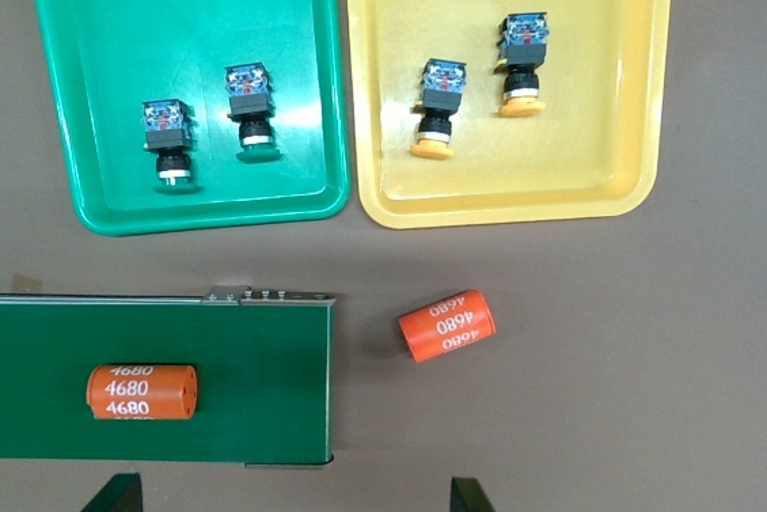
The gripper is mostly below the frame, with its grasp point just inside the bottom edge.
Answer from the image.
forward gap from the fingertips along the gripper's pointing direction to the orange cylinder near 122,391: 11 inches
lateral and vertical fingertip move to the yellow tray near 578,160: right: 9 inches, then up: 6 inches
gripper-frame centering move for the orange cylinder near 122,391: left: 7 inches, then down: 2 inches
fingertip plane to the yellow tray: 13 inches
